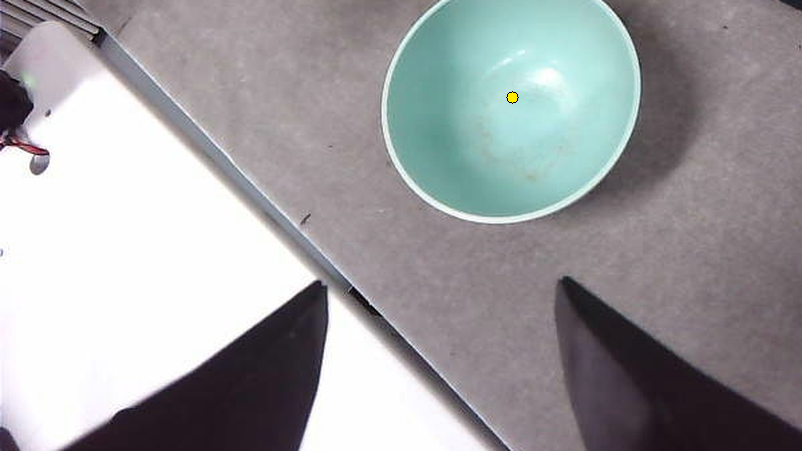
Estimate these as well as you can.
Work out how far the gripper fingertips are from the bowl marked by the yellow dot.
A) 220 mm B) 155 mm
A
